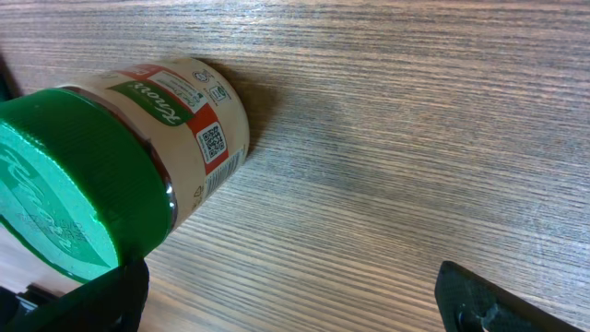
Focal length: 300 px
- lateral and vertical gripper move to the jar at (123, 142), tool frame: 4.9 centimetres left; 4.1 centimetres up
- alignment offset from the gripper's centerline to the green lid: 5.6 centimetres left; 2.7 centimetres up
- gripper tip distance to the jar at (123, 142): 6.5 centimetres
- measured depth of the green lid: 8.1 centimetres
